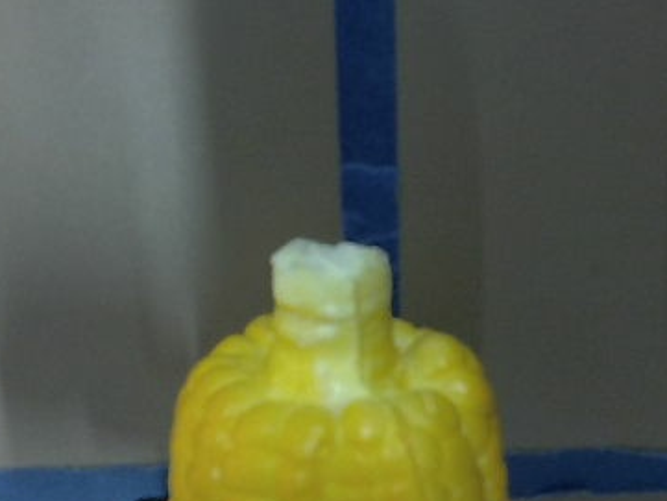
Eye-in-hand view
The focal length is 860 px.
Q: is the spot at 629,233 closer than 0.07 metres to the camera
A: no
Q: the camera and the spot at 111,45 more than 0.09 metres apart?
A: yes
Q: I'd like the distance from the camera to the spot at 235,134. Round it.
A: 0.15 metres
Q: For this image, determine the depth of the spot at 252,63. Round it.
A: 0.14 metres
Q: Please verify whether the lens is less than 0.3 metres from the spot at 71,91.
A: yes
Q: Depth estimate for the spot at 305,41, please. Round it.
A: 0.14 metres
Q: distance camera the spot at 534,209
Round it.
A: 0.15 metres
